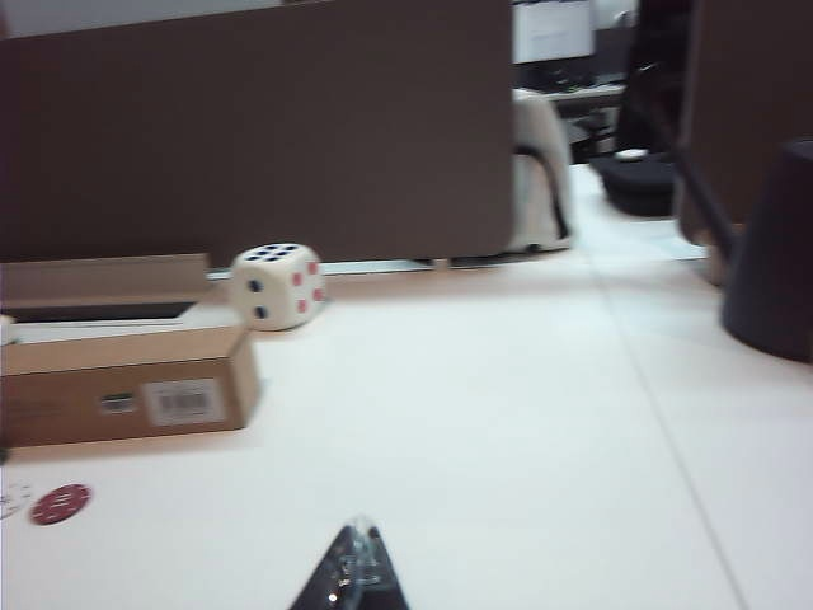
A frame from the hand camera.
[request] Is the brown rectangular box located at (175,381) down or up from the large white die as it appears in the image? Answer in JSON.
[reply] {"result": "down"}
[request] is a 60 mm opening between the fingers wide enough for the large white die? Answer in JSON.
[reply] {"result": false}
